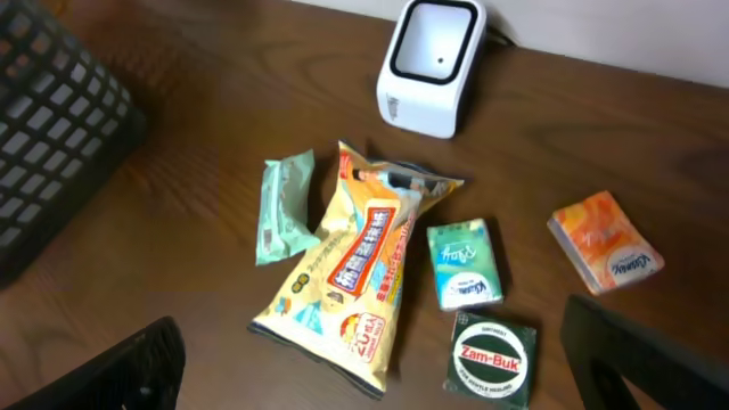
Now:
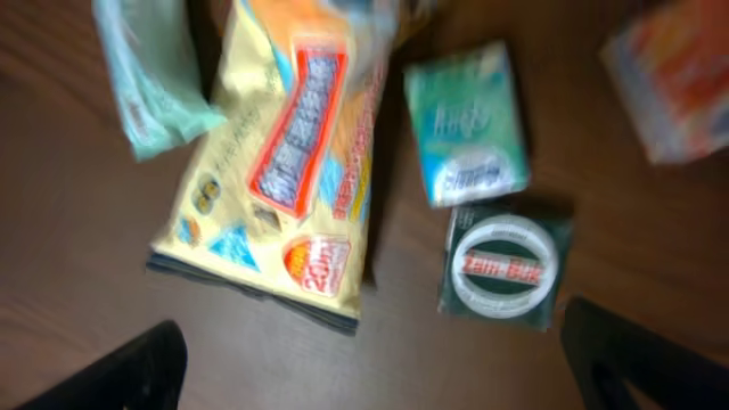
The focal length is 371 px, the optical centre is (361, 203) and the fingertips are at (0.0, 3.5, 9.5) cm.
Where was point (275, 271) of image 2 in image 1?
[333, 334]
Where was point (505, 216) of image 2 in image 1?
[490, 321]
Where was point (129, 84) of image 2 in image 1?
[271, 218]
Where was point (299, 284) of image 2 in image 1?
[347, 347]
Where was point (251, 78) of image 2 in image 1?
[338, 223]
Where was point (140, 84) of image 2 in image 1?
[278, 217]
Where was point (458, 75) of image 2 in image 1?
[457, 227]
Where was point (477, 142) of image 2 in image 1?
[470, 266]
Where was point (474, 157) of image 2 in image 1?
[468, 276]
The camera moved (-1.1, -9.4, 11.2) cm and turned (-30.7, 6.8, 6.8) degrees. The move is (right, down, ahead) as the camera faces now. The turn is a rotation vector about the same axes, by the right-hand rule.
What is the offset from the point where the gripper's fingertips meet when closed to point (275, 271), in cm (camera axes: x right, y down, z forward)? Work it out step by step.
Same point in image 1: (333, 334)
Lens distortion: small
Without the rotation = (333, 334) rotated by (30.7, -6.8, -6.8) degrees = (293, 135)
Disparity in y = 135 − 271 = -136 px
Pixels from centre = 135 − 203 = -68 px
Depth = (focal length × move down − pixels from centre × move ahead) ÷ disparity = (371 × (-9.4) − (-68) × 11.2) ÷ (-136) = (-3487.4 − (-761.6)) ÷ (-136) = -2725.8 ÷ (-136) = 20.0 cm
Right of the camera = (x − centre x) × depth ÷ focal length = (275 − 361) × 20.0 ÷ 371 = -4.6 cm
Down from the camera = (y − centre y) × depth ÷ focal length = (271 − 203) × 20.0 ÷ 371 = 3.7 cm
Offset = (right, down, depth) − fingertips = (-4.6, 3.7, 20.0) − (0.0, 3.5, 9.5) = (-4.6, 0.2, 10.5) cm
Between the fingers? no
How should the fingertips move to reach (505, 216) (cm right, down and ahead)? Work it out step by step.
Same point in image 1: (490, 321)
Lens distortion: small
Without the rotation = (490, 321) rotated by (30.7, -6.8, -6.8) degrees = (441, 104)
Disparity in y = 104 − 216 = -112 px
Pixels from centre = 104 − 203 = -99 px
Depth = (focal length × move down − pixels from centre × move ahead) ÷ disparity = (371 × (-9.4) − (-99) × 11.2) ÷ (-112) = (-3487.4 − (-1108.8)) ÷ (-112) = -2378.6 ÷ (-112) = 21.2 cm
Right of the camera = (x − centre x) × depth ÷ focal length = (505 − 361) × 21.2 ÷ 371 = 8.2 cm
Down from the camera = (y − centre y) × depth ÷ focal length = (216 − 203) × 21.2 ÷ 371 = 0.7 cm
Offset = (right, down, depth) − fingertips = (8.2, 0.7, 21.2) − (0.0, 3.5, 9.5) = (8.2, -2.8, 11.7) cm
Between the fingers? no
